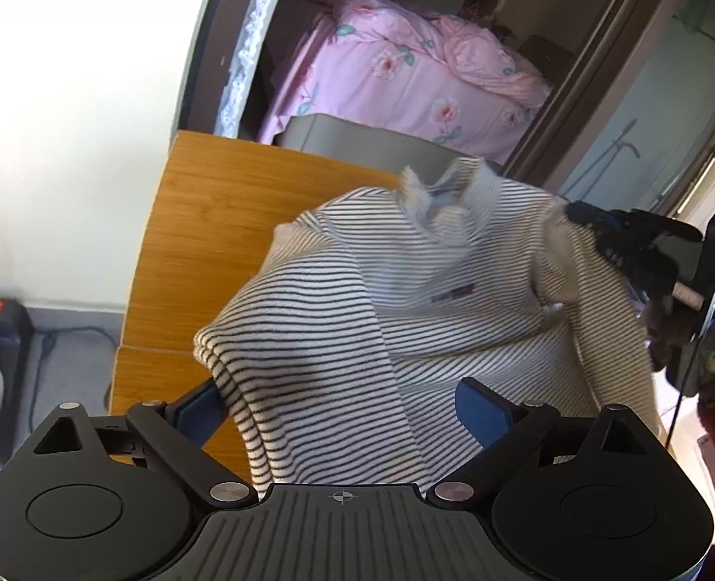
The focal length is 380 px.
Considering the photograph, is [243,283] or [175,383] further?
[243,283]

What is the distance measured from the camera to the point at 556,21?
226.3cm

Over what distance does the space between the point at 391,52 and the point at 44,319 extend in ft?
3.989

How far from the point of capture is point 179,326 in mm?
211

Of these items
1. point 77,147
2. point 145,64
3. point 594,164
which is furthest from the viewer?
point 594,164

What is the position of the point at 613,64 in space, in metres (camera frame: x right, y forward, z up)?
(0.607, 0.620, 0.525)

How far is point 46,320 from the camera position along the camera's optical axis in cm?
58.1

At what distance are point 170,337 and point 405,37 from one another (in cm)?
122.0

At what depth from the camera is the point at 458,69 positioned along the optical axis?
44.28 inches

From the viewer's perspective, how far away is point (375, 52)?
1.045m

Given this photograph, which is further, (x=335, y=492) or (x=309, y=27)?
(x=309, y=27)

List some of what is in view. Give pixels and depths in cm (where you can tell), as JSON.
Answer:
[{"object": "table", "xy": [217, 218], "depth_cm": 28.7}, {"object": "chest", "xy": [454, 292]}, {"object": "shirt", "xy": [390, 319]}]

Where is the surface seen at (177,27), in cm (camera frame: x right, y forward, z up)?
(-21.2, 33.8, 31.7)

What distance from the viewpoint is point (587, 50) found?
25.53 inches

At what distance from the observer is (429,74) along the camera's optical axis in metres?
1.151

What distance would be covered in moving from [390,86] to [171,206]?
1114mm

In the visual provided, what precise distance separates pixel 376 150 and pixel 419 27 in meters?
0.507

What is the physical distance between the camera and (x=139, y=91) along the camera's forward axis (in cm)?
38.3
